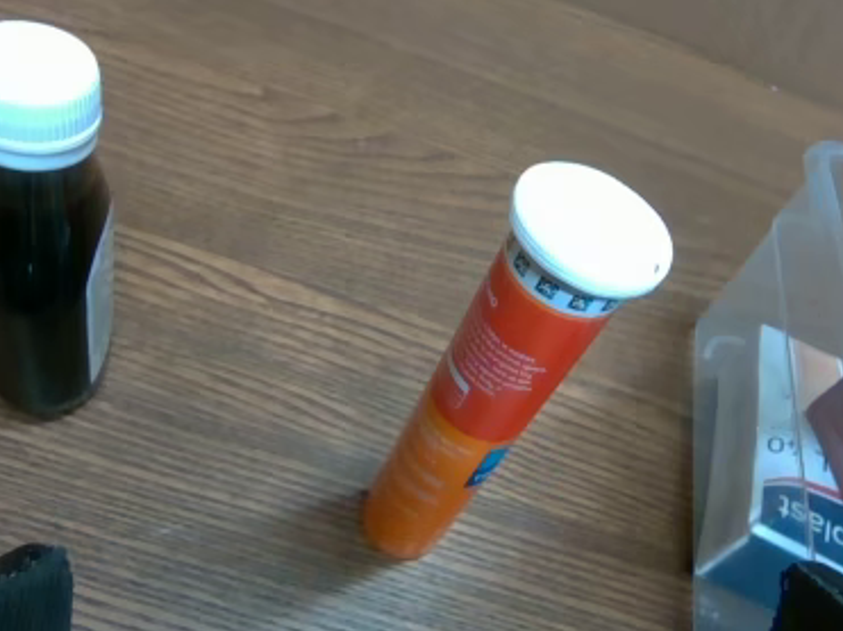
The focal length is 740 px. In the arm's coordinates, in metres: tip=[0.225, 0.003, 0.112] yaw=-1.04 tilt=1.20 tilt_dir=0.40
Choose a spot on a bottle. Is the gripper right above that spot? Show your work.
Bottle: pixel (26, 69)
Going straight down, the gripper lands: below the picture
Offset right in the picture ≈ -0.085 m
Offset up in the picture ≈ 0.109 m
Picture right, in the arm's axes = (cos(yaw), sin(yaw)) = (cos(-1.04), sin(-1.04)) = (0.506, -0.862)
Picture up, in the arm's axes = (-sin(yaw), cos(yaw)) = (0.862, 0.506)
Move = offset right × picture right + offset up × picture up = -0.085 × (0.506, -0.862) + 0.109 × (0.862, 0.506) = (0.051, 0.128) m
Target = tip + move = (0.225, 0.003) + (0.051, 0.128) = (0.276, 0.131) m
Length of the move = √(0.051² + 0.128²) = 0.138 m
Lined up (within 0.02 m)? 0.138 ≥ 0.02, so no
